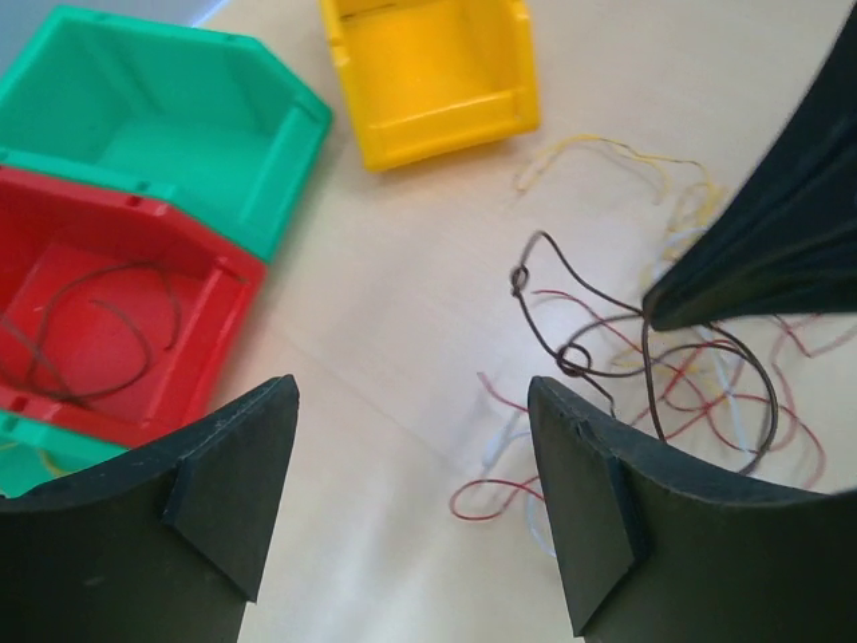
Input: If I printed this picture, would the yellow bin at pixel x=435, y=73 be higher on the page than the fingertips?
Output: yes
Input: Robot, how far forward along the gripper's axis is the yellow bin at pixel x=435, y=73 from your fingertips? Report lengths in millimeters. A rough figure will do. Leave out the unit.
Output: 314
